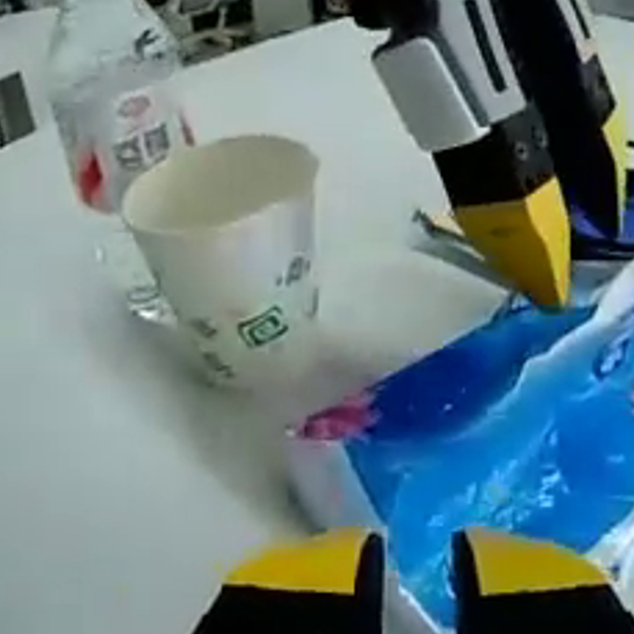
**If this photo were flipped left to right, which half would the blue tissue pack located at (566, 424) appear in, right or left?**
Left.

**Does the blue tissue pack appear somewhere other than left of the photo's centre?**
Yes.

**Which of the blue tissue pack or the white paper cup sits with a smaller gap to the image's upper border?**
The white paper cup.

